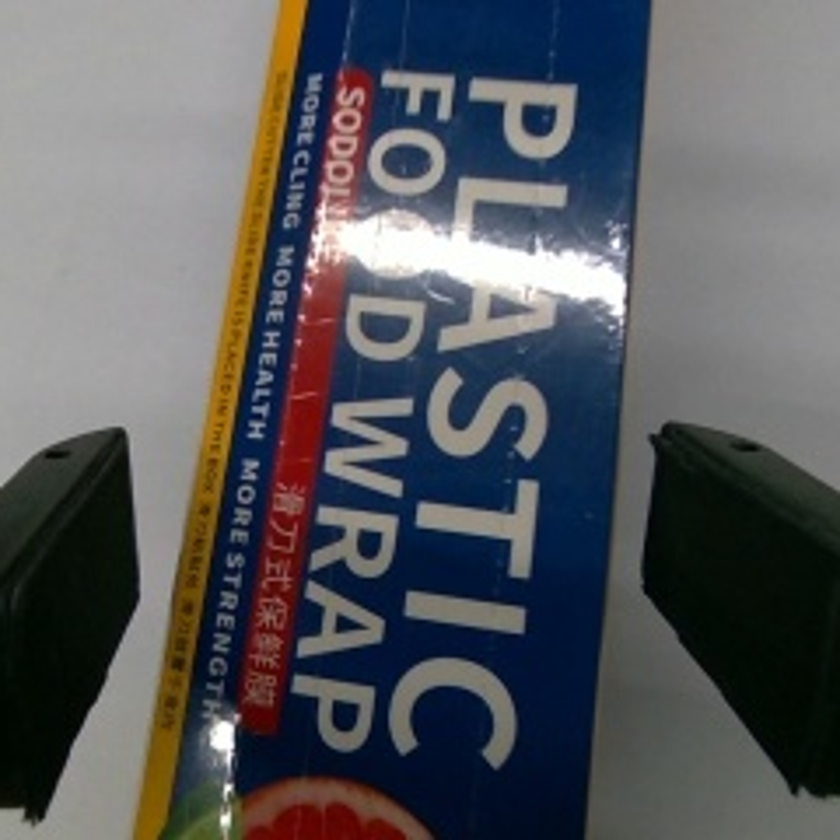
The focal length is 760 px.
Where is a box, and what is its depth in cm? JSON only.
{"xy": [376, 680], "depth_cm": 8.6}
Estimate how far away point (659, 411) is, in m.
0.140
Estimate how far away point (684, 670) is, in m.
0.132
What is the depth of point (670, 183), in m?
0.147
